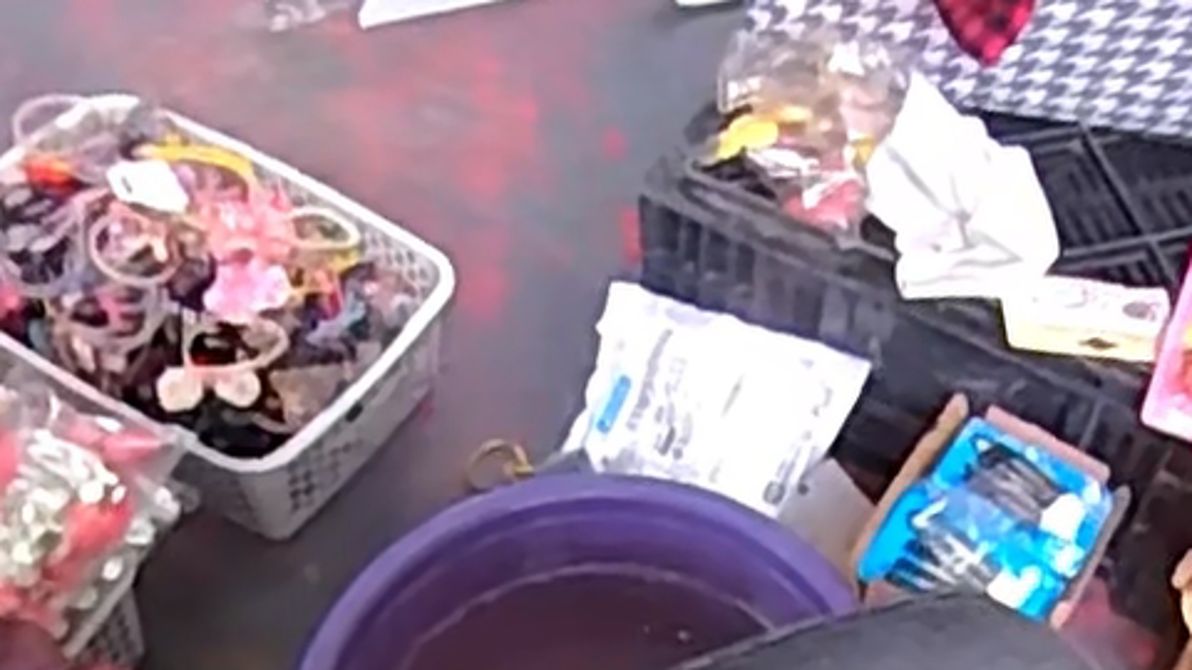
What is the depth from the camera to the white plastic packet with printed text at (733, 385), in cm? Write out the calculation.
Edge pixels: (595, 328), (850, 412)
Physical size across the view ≈ 15.4 cm
Size in the image = √((850 − 595)² + (412 − 328)²) = 268 px
Focal length ≈ 1630 px
Distance = focal length × physical size ÷ size in the image = 1630 × 15.4 ÷ 268 = 93.7 cm
